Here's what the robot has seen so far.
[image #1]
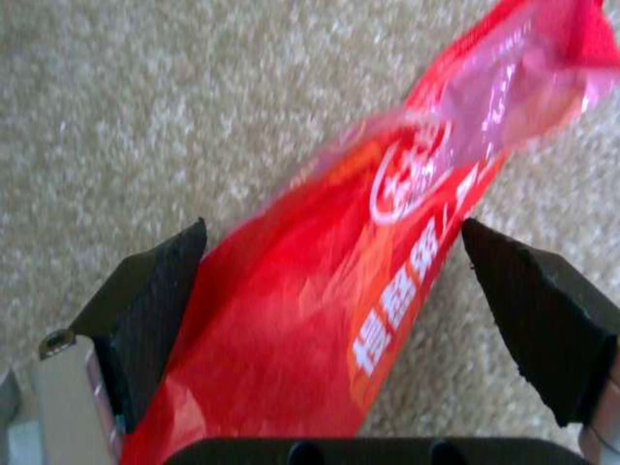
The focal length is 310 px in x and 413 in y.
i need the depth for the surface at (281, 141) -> 5.3 in
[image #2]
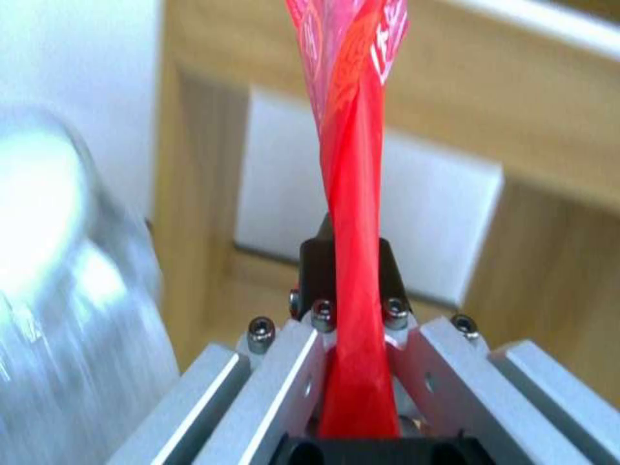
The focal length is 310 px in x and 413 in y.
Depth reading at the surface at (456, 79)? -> 9.9 in
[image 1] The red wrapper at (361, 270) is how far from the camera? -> 4.1 in
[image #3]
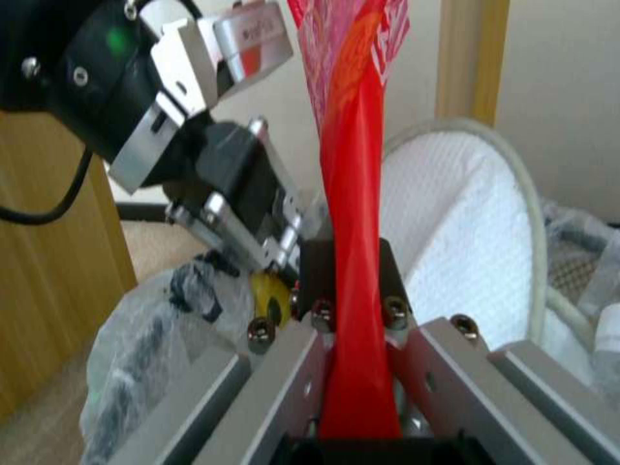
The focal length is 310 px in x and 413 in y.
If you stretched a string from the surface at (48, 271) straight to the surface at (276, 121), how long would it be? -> 19.9 in
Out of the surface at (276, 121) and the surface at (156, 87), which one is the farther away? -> the surface at (276, 121)
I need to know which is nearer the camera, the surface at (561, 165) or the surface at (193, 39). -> the surface at (193, 39)
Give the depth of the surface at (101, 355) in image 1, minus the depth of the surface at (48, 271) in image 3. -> -18.5 in
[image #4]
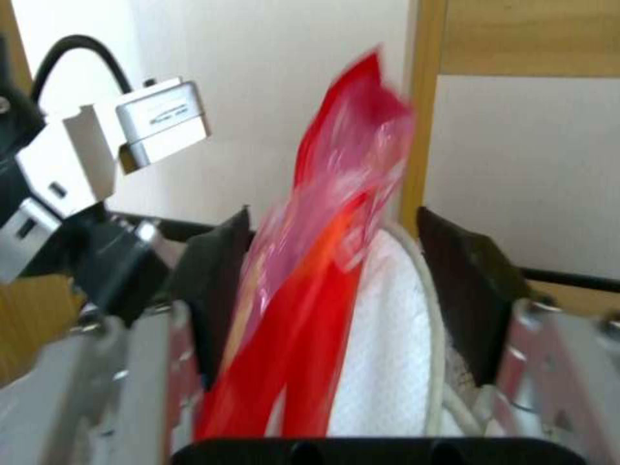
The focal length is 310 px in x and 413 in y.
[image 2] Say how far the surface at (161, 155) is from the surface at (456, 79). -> 10.0 in
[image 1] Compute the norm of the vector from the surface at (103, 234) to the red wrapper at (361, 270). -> 3.9 in
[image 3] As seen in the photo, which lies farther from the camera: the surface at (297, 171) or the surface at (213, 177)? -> the surface at (297, 171)
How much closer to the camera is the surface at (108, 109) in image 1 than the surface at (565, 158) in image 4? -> 19.3 in
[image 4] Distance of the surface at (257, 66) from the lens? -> 27.4 in
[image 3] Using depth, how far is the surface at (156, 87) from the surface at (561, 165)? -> 31.0 in
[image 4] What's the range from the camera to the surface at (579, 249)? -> 26.8 in
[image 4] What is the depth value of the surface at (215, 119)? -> 29.8 in
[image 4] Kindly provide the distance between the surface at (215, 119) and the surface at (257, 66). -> 5.8 in
